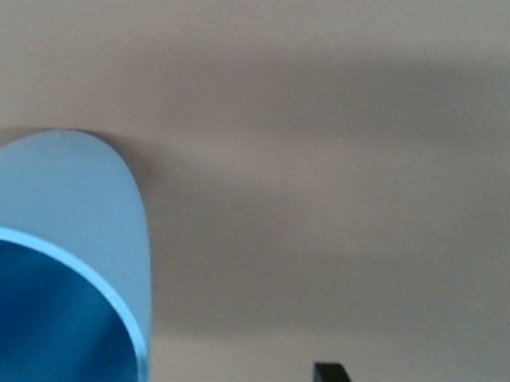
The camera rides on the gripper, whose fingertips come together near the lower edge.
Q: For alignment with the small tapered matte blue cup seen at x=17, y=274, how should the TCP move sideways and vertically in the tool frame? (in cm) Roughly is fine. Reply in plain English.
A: The in-plane displacement between the gripper axis and the small tapered matte blue cup seen at x=17, y=274 amounts to 5 cm left and 1 cm up.
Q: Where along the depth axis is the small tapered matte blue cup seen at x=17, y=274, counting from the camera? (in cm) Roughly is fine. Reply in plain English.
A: The small tapered matte blue cup seen at x=17, y=274 is at a depth of 22 cm.
